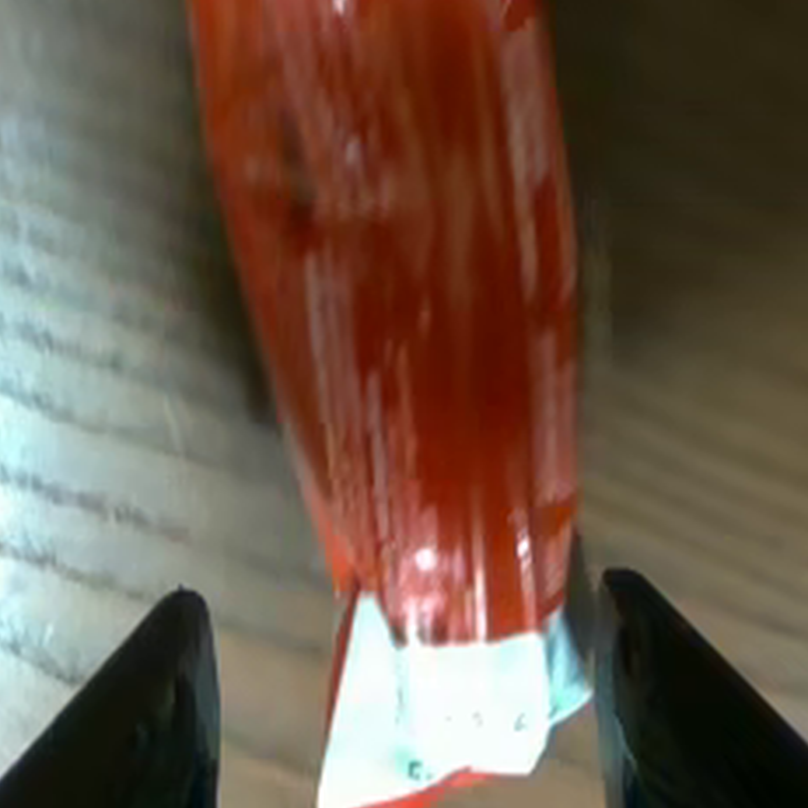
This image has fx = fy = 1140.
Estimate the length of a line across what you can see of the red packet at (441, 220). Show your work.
Physical span ≈ 3.0 cm
Edge pixels: (234, 252), (566, 201)
Apparent span = √((566 − 234)² + (252 − 201)²) = 336 px
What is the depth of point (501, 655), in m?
0.103
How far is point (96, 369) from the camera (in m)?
0.112
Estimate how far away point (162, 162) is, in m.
0.106
